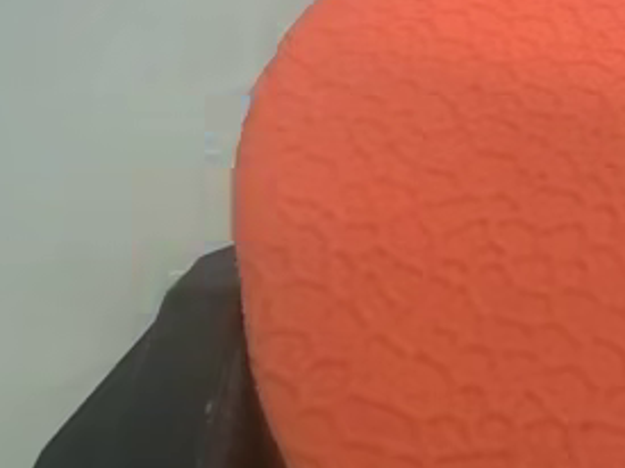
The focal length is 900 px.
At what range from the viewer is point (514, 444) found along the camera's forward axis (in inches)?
2.56

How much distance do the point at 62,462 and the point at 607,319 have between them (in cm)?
4.2

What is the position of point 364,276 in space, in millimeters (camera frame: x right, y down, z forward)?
(4, 3, 72)

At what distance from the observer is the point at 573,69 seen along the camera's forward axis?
0.263 feet

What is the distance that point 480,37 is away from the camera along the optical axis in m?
0.08

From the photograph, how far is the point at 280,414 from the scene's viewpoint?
69mm

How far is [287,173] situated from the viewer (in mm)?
78

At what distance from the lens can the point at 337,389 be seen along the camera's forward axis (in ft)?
0.22

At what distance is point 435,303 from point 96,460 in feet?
0.09

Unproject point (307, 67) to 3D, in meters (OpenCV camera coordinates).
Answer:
(0.000, -0.016, 0.085)

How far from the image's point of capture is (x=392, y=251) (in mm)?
72

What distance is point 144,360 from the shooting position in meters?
0.07

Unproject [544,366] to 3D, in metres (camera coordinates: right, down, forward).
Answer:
(0.018, 0.010, 0.067)

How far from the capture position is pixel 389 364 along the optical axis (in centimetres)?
6.8

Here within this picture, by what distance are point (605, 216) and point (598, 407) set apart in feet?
0.05
